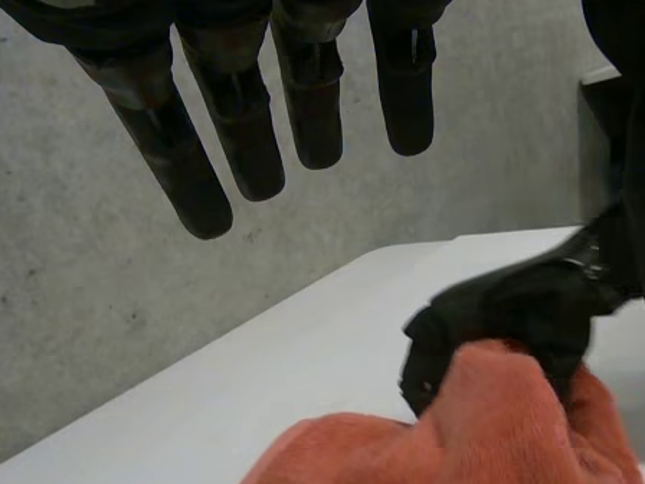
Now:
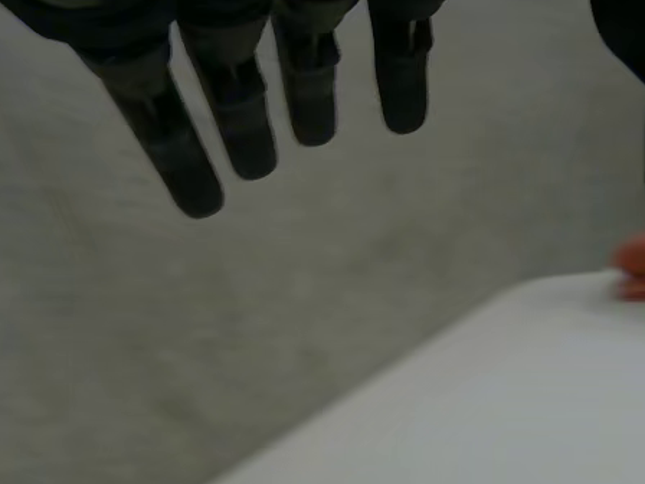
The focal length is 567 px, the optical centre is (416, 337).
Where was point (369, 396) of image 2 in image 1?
[206, 362]
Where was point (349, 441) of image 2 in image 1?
[174, 408]
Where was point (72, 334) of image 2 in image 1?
out of view
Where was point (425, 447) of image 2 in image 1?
[251, 412]
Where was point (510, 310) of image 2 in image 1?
[362, 276]
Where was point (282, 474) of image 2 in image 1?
[96, 446]
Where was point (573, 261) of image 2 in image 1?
[434, 231]
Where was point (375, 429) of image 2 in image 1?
[204, 396]
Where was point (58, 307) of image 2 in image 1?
out of view
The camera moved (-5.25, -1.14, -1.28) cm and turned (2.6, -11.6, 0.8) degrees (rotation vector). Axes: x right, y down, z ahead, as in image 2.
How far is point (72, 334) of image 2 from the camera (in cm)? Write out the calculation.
Match in image 1: out of view, so can't triangulate
Estimated depth: about 59.1 cm
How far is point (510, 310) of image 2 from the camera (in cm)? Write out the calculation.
Match in image 1: (362, 276)
Lens distortion: small
With the camera's turn undone = (362, 276) rotated by (-2.6, 11.6, -0.8) degrees = (477, 302)
Parallax in x = 477 - 510 = -33 px
Pixels from centre = 477 - 416 = 61 px
Depth = (focal length * move right - pixels from centre * move ahead) / parallax = (567 * (-5.25) - 61 * (-1.28)) / (-33) = (-2976.75 - (-78.08)) / (-33) = -2898.67 / (-33) = 87.8 cm
